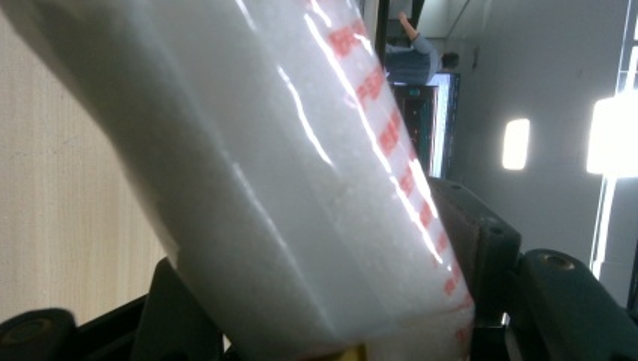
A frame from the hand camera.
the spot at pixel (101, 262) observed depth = 0.214 m
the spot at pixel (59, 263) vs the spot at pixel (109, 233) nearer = the spot at pixel (59, 263)
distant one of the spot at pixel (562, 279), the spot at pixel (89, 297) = the spot at pixel (89, 297)
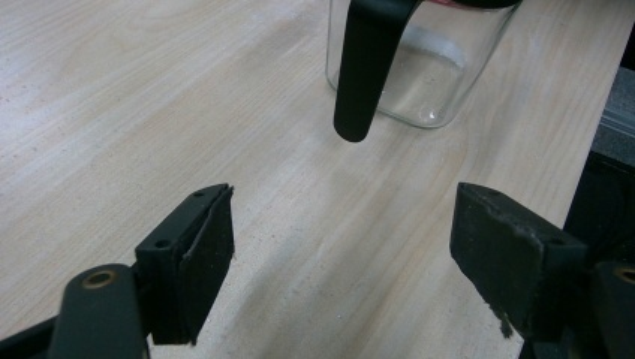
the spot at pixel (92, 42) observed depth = 0.193 m
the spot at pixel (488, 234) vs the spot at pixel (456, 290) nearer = the spot at pixel (488, 234)
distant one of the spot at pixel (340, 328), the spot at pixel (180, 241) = the spot at pixel (340, 328)
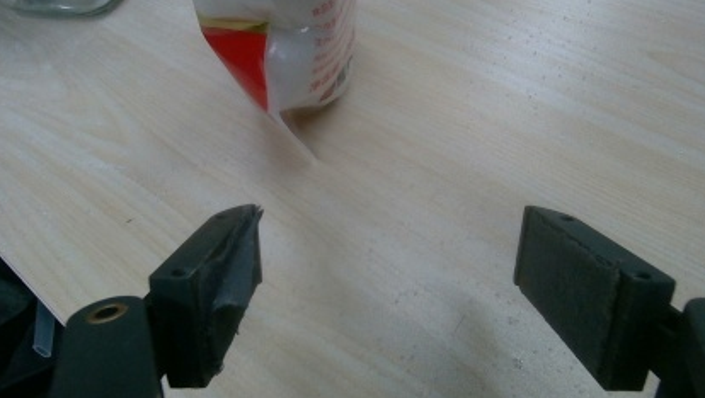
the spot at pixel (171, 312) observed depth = 0.064 m
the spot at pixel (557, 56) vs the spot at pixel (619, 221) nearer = the spot at pixel (619, 221)
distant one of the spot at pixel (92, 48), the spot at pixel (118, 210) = the spot at pixel (92, 48)
